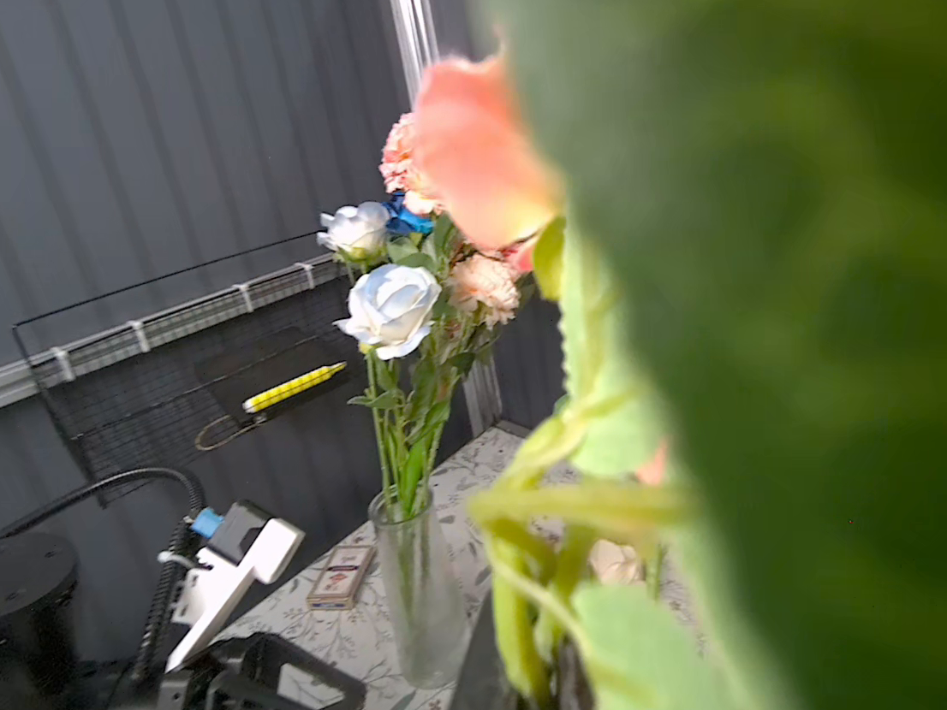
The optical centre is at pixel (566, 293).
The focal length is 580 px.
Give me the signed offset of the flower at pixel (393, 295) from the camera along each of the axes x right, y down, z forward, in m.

-0.117, 0.003, 0.450

